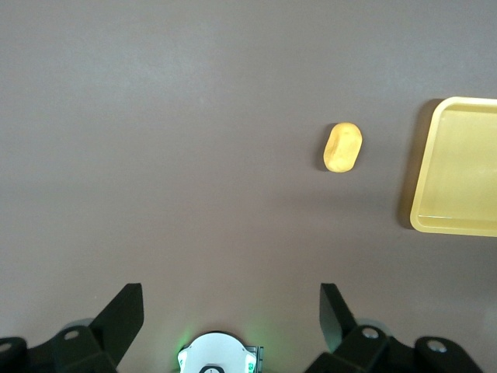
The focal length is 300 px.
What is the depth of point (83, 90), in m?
0.56
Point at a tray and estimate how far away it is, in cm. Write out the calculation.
Pixel: (454, 202)
Edge pixels: (453, 97), (453, 233)
Apparent span = 233 - 97 = 136 px
True span ~ 26.7 cm
Distance = focal length * true span / apparent span = 300 * 26.7 / 136 = 58.9 cm
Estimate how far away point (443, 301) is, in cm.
66.8
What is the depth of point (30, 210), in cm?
63.3
